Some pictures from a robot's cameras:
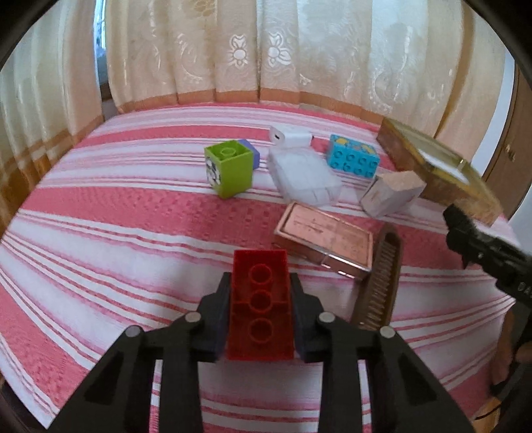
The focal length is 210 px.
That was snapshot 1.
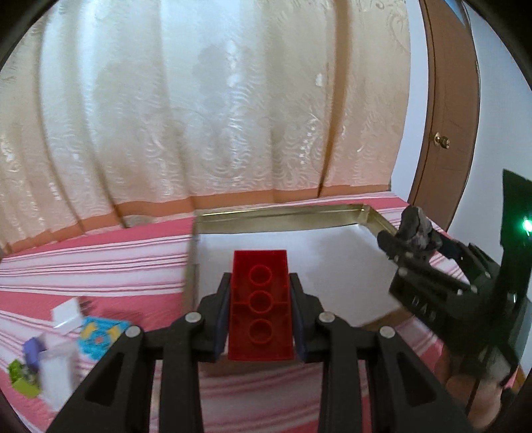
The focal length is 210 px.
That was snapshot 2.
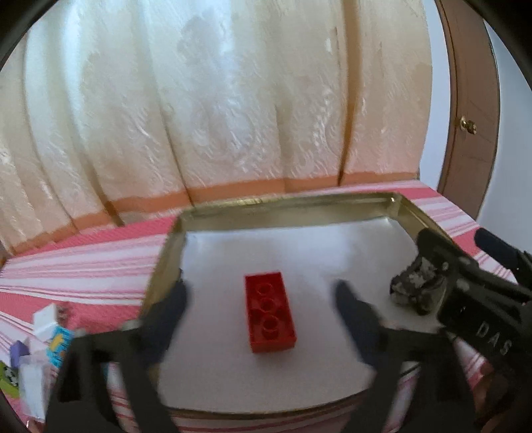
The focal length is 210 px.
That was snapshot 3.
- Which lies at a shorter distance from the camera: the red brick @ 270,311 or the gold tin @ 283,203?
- the red brick
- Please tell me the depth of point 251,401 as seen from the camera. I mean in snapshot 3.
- 99mm
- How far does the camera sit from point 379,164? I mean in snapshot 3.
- 346mm
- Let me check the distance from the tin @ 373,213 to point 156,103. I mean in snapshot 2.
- 381mm
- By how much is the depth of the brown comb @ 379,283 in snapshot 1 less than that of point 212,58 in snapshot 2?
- 95mm
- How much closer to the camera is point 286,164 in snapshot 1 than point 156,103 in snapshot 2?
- 33mm
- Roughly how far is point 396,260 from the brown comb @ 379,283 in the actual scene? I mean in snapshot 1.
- 31mm
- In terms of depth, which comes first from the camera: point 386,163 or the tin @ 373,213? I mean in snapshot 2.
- the tin @ 373,213
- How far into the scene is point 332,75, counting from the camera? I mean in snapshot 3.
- 220mm
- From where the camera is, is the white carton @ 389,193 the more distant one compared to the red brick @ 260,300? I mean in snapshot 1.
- yep
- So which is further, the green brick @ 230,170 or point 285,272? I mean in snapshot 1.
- the green brick @ 230,170
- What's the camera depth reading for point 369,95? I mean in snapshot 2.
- 303mm
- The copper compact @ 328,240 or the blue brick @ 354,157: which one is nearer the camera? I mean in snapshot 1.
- the copper compact
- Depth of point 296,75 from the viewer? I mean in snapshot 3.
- 230mm
